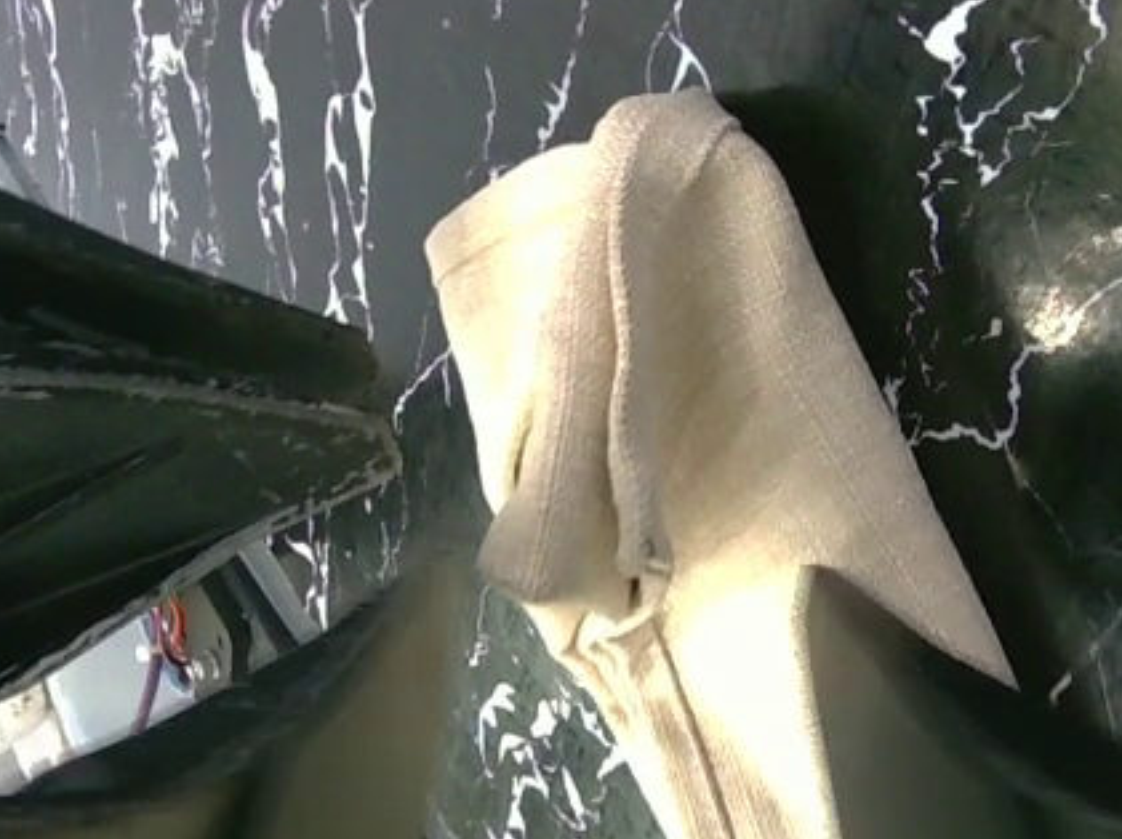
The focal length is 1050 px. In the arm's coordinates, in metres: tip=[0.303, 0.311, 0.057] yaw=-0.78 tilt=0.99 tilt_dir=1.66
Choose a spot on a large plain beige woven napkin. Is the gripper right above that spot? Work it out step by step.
Large plain beige woven napkin: pixel (691, 443)
Going straight down, the gripper lands at: (747, 536)
Offset right in the image ≈ -0.010 m
Offset up in the image ≈ 0.014 m
Image right, in the arm's axes = (cos(yaw), sin(yaw)) = (cos(-0.78), sin(-0.78)) = (0.711, -0.703)
Image up, in the arm's axes = (-sin(yaw), cos(yaw)) = (0.703, 0.711)
Move = offset right × image right + offset up × image up = -0.010 × (0.711, -0.703) + 0.014 × (0.703, 0.711) = (0.003, 0.017) m
Goal = tip + move = (0.303, 0.311) + (0.003, 0.017) = (0.306, 0.328) m
Length of the move = √(0.003² + 0.017²) = 0.017 m
Lined up (within 0.02 m)? 0.017 < 0.02, so yes
